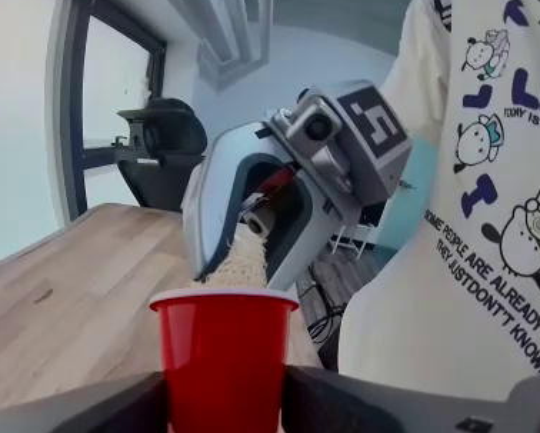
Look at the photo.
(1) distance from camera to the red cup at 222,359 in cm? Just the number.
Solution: 6.1
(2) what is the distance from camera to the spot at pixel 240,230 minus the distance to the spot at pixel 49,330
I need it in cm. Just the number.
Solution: -7.5
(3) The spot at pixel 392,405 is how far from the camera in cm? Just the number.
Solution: 4.1
